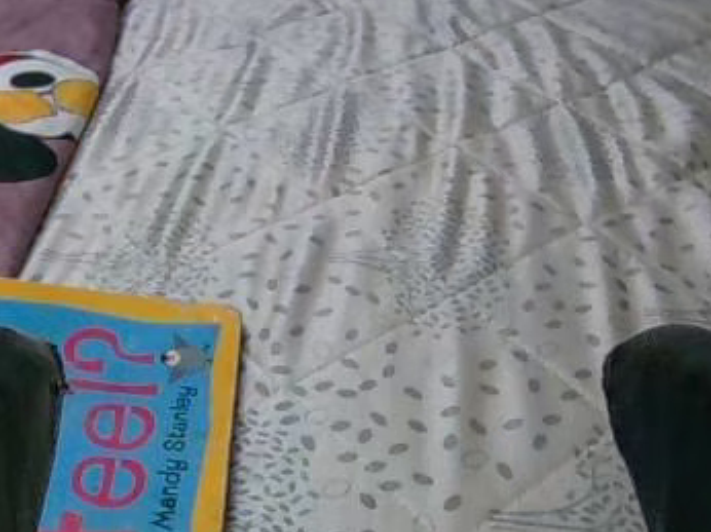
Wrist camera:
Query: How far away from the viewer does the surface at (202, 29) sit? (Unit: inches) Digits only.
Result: 23.7
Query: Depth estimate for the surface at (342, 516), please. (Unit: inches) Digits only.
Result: 12.1
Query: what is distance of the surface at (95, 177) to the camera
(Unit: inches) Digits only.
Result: 18.0
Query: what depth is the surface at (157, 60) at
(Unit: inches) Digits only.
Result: 22.1
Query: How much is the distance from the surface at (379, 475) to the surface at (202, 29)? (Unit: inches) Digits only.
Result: 15.5
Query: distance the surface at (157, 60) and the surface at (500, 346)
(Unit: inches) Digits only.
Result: 12.6
